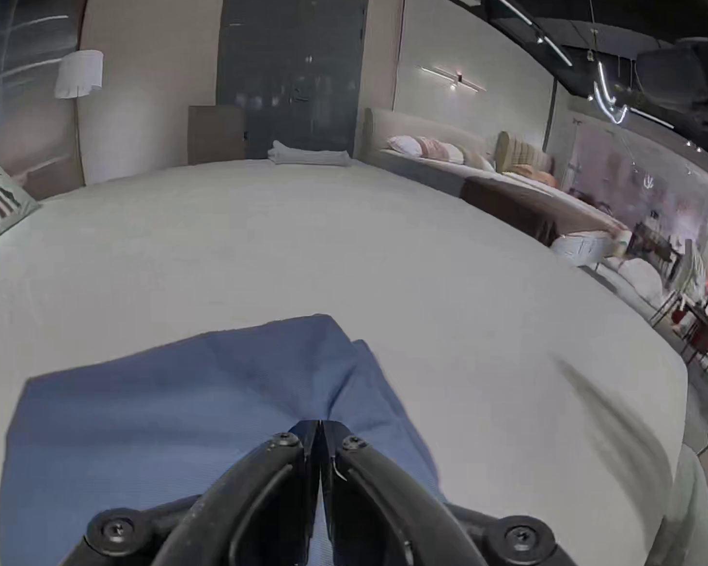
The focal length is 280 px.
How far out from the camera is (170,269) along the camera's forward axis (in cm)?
26.2

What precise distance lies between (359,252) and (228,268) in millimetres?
160

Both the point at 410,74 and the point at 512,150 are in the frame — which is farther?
the point at 512,150

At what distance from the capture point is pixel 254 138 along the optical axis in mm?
2332

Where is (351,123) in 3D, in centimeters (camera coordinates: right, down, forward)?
(0.1, -173.8, 270.2)

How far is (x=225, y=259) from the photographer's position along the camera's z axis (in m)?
0.293

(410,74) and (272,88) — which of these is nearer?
(272,88)

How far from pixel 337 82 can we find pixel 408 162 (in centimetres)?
118.1

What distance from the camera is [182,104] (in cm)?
181.5

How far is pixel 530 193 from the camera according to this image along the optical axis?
5.697ft

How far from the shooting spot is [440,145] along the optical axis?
2687mm

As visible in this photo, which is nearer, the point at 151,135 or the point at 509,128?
the point at 151,135

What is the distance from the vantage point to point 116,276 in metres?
0.238

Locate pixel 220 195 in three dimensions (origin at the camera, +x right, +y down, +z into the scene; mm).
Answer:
(-283, -195, 533)

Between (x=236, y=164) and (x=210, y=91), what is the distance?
1.827 metres

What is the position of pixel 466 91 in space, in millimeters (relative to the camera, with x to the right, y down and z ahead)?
(1550, -2590, 2969)

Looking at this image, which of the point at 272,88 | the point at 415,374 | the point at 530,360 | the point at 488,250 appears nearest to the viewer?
the point at 415,374

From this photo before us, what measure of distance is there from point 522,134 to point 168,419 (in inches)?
213.09

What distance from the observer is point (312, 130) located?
2.564 meters

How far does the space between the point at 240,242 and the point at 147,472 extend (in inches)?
11.40

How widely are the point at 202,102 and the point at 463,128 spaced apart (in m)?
3.163

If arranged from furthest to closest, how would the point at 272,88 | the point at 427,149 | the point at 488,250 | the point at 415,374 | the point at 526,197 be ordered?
the point at 427,149 → the point at 272,88 → the point at 526,197 → the point at 488,250 → the point at 415,374

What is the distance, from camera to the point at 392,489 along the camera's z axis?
5.9 centimetres
